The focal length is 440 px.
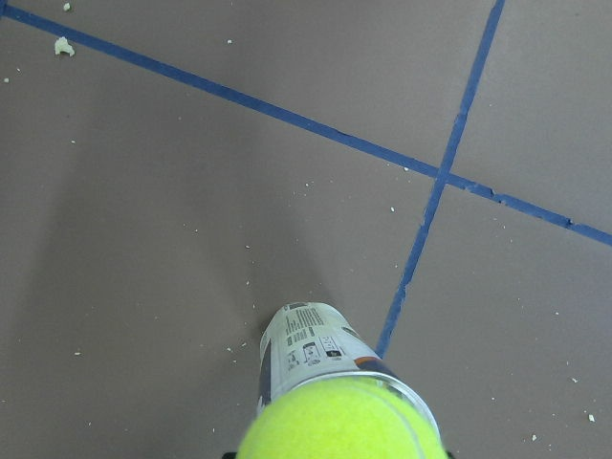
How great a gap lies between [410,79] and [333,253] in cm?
16.7

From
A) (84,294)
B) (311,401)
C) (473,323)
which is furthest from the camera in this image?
(473,323)

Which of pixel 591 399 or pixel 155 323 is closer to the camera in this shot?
pixel 155 323

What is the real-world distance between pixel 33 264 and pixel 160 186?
0.12 meters

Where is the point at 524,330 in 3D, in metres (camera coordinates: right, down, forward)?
(0.198, 0.090, 0.402)

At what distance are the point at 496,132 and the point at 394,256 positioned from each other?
0.475 feet

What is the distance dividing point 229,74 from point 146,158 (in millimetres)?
100

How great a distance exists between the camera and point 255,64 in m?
0.38

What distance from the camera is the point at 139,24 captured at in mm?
372

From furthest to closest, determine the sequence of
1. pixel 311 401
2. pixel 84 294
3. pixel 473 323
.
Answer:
pixel 473 323 → pixel 84 294 → pixel 311 401

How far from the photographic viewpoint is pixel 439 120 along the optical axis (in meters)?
0.39

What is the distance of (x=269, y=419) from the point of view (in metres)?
0.18

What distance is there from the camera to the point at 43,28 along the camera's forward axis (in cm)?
36.7

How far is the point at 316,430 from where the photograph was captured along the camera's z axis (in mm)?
167

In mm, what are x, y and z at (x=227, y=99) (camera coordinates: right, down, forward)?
(-67, -112, 378)

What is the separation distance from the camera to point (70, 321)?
37.1 centimetres

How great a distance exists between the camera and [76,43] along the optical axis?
0.37m

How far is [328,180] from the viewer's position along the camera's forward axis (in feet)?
1.26

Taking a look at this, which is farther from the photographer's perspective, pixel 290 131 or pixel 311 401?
pixel 290 131

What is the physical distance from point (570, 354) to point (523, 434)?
0.279 ft

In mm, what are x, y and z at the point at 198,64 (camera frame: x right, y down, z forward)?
(-91, -141, 376)

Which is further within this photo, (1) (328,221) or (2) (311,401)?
(1) (328,221)

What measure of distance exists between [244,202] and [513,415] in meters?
0.31
